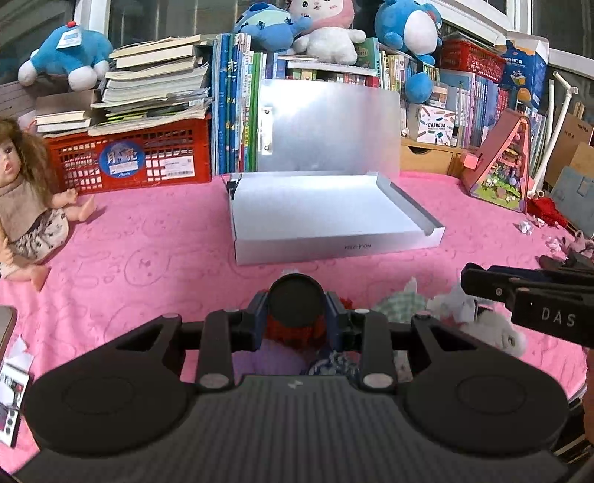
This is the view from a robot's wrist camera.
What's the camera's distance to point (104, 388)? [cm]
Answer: 4.7 cm.
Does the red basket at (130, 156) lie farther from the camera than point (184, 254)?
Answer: Yes.
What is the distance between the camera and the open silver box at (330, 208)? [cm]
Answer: 45.2 cm.
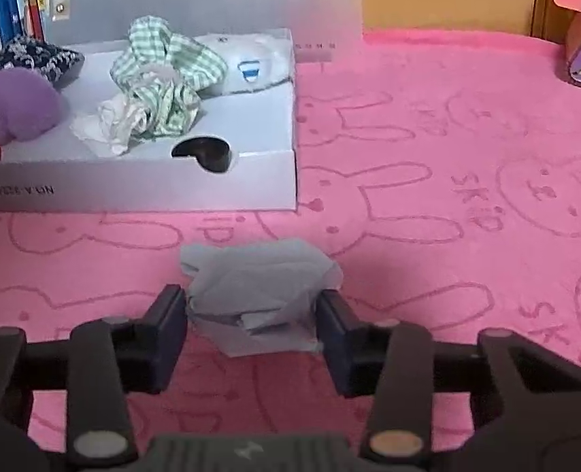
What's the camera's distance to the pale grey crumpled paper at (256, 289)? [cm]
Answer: 13.8 cm.
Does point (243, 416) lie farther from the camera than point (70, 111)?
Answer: No.
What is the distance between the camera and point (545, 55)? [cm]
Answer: 45.6 cm.
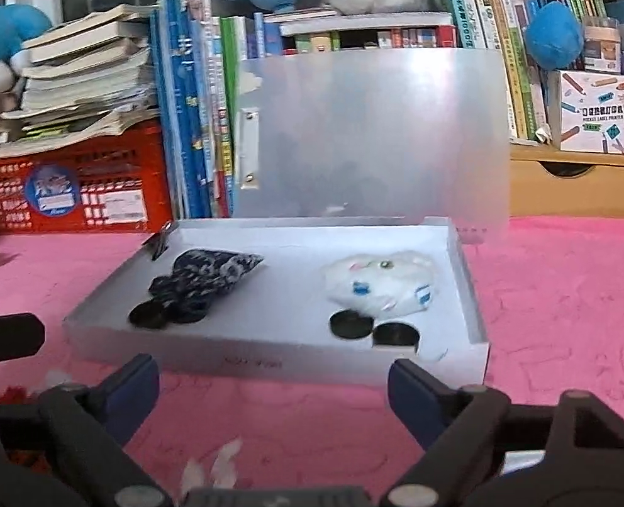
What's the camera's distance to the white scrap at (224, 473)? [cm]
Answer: 22.9 cm.
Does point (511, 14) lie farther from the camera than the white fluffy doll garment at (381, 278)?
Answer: Yes.
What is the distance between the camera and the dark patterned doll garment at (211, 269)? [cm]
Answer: 39.3 cm.
